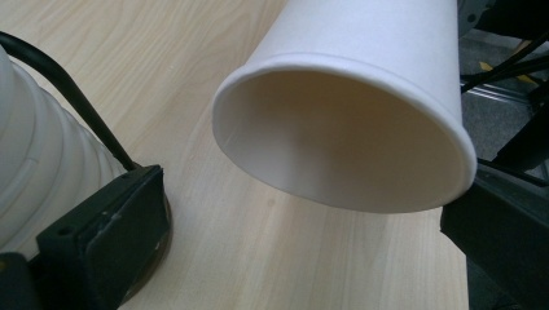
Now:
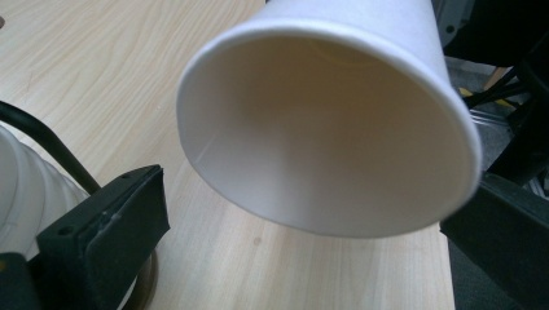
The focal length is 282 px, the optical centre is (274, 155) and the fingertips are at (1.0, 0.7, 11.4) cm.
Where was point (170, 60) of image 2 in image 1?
[182, 18]
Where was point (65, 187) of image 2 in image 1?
[83, 134]
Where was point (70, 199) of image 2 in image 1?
[88, 147]
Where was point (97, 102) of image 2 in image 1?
[109, 59]
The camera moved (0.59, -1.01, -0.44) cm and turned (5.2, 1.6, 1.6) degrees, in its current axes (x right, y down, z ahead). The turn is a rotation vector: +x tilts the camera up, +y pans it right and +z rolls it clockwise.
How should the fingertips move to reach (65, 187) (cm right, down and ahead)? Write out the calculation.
In image 1: (83, 134)
Lens distortion: small
With the camera's turn undone = (83, 134) rotated by (-5.2, -1.6, -1.6) degrees = (71, 165)
Parallax in y = 165 − 187 = -22 px
Pixels from centre = 165 − 155 = 10 px
Depth = (focal length × move down − pixels from centre × move ahead) / parallax = (282 × (-1.01) − 10 × (-0.44)) / (-22) = (-284.82 − (-4.4)) / (-22) = -280.42 / (-22) = 12.7 cm
Right of the camera = (x − centre x) × depth / focal length = (65 − 274) × 12.7 / 282 = -9.4 cm
Down from the camera = (y − centre y) × depth / focal length = (187 − 155) × 12.7 / 282 = 1.4 cm
Offset = (right, down, depth) − fingertips = (-9.4, 1.4, 12.7) − (1.0, 0.7, 11.4) = (-10.4, 0.7, 1.3) cm
Between the fingers? no
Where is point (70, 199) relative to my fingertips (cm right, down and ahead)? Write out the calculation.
In image 1: (88, 147)
Lens distortion: small
With the camera's turn undone = (88, 147) rotated by (-5.2, -1.6, -1.6) degrees = (76, 178)
Parallax in y = 178 − 199 = -21 px
Pixels from centre = 178 − 155 = 23 px
Depth = (focal length × move down − pixels from centre × move ahead) / parallax = (282 × (-1.01) − 23 × (-0.44)) / (-21) = (-284.82 − (-10.12)) / (-21) = -274.7 / (-21) = 13.1 cm
Right of the camera = (x − centre x) × depth / focal length = (70 − 274) × 13.1 / 282 = -9.5 cm
Down from the camera = (y − centre y) × depth / focal length = (199 − 155) × 13.1 / 282 = 2.0 cm
Offset = (right, down, depth) − fingertips = (-9.5, 2.0, 13.1) − (1.0, 0.7, 11.4) = (-10.5, 1.3, 1.7) cm
Between the fingers? no
